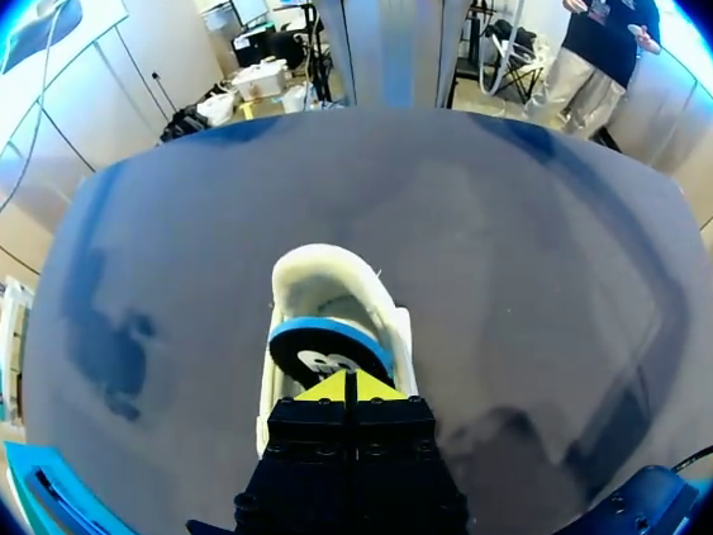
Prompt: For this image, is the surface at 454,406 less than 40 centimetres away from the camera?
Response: yep

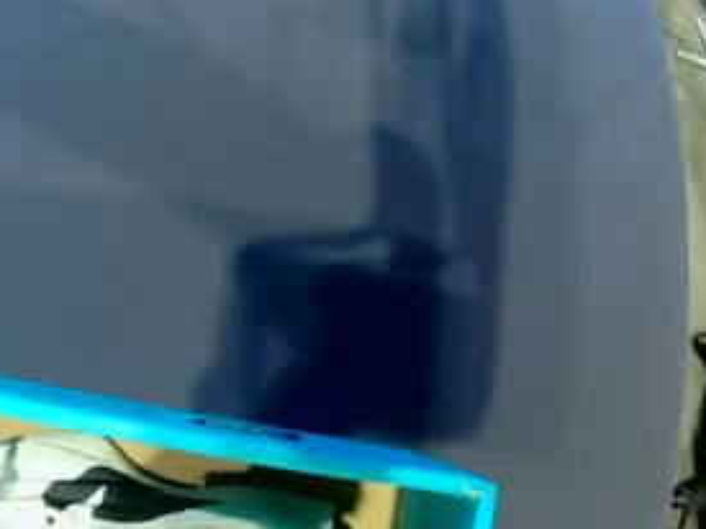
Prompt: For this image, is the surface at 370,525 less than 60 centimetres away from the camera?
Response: yep

